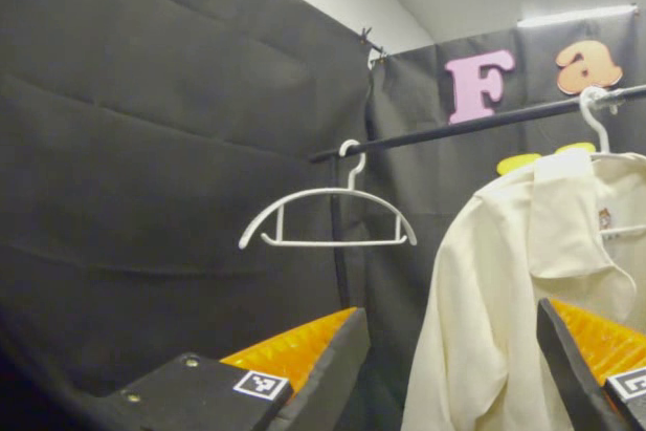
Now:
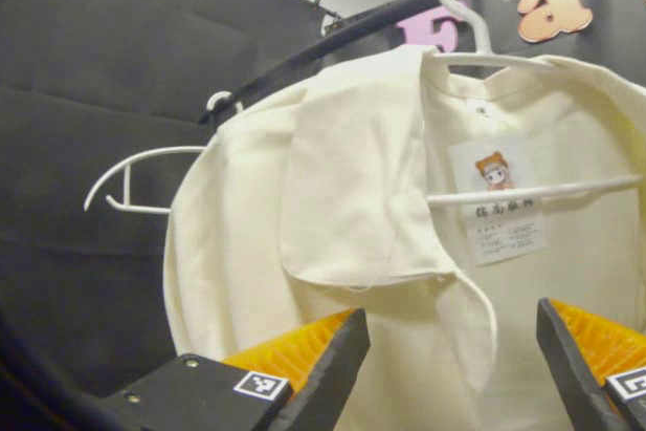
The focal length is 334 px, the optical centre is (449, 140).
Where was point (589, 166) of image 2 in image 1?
[645, 216]
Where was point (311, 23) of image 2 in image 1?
[360, 57]
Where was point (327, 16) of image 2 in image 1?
[373, 50]
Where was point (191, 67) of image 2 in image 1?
[259, 95]
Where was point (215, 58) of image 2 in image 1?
[279, 87]
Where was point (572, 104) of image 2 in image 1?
[640, 180]
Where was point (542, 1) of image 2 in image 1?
[578, 56]
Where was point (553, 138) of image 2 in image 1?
[629, 200]
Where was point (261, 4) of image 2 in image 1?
[318, 35]
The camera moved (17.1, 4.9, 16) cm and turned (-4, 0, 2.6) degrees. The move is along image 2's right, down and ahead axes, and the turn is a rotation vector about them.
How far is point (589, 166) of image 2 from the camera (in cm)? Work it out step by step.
In image 1: (645, 216)
Lens distortion: too large to triangulate
Depth by eye ≈ 22.9 cm
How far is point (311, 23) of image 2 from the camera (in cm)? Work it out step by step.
In image 1: (360, 57)
Lens distortion: too large to triangulate
Depth by eye ≈ 132.5 cm
